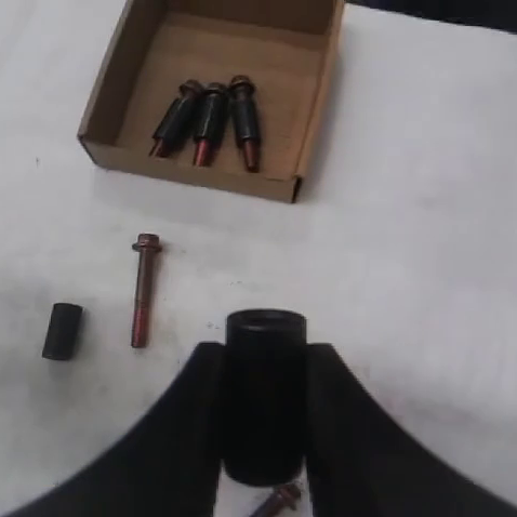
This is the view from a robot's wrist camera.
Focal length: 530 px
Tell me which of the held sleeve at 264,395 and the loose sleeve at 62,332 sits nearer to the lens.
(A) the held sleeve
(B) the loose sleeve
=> A
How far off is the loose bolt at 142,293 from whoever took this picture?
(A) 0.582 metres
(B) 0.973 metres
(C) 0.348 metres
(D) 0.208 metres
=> C
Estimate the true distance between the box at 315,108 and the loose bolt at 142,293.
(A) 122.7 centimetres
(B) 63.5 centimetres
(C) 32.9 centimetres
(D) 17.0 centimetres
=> D
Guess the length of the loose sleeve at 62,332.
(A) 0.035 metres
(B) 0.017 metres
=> A
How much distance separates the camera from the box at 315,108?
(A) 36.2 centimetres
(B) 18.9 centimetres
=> A
